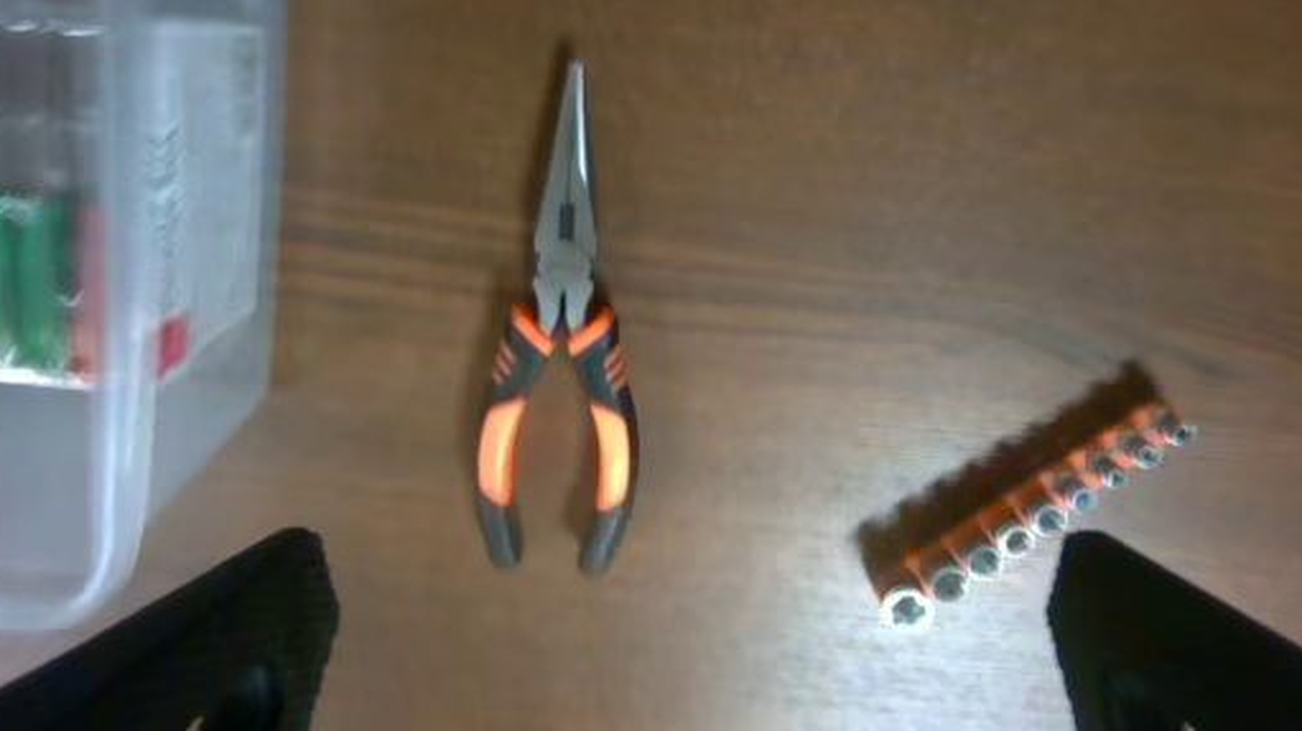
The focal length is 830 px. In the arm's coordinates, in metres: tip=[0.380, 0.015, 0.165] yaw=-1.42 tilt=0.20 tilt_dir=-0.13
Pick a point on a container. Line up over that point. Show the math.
Container: at (75, 184)
Going straight down, the gripper lands at: (661, 248)
Error right in the image: about -0.181 m
Error up in the image: about 0.020 m
Image right, in the arm's axes = (cos(yaw), sin(yaw)) = (cos(-1.42), sin(-1.42)) = (0.150, -0.989)
Image up, in the arm's axes = (-sin(yaw), cos(yaw)) = (0.989, 0.150)
Move = error right * image right + error up * image up = -0.181 * (0.150, -0.989) + 0.020 * (0.989, 0.150) = (-0.007, 0.182) m
Goal = tip + move = (0.380, 0.015) + (-0.007, 0.182) = (0.373, 0.197) m
Distance to move = sqrt((-0.007)^2 + 0.182^2) = 0.182 m
Lined up before moving (within 0.02 m)? 0.182 >= 0.02, so no
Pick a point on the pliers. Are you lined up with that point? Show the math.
Pliers: at (569, 306)
Going straight down, the gripper lands at: (661, 248)
Error right in the image: about -0.029 m
Error up in the image: about -0.016 m
Image right, in the arm's axes = (cos(yaw), sin(yaw)) = (cos(-1.42), sin(-1.42)) = (0.150, -0.989)
Image up, in the arm's axes = (-sin(yaw), cos(yaw)) = (0.989, 0.150)
Move = error right * image right + error up * image up = -0.029 * (0.150, -0.989) + (-0.016) * (0.989, 0.150) = (-0.020, 0.026) m
Goal = tip + move = (0.380, 0.015) + (-0.020, 0.026) = (0.360, 0.041) m
Distance to move = sqrt((-0.020)^2 + 0.026^2) = 0.033 m
Lined up (within 0.02 m)? 0.033 >= 0.02, so no
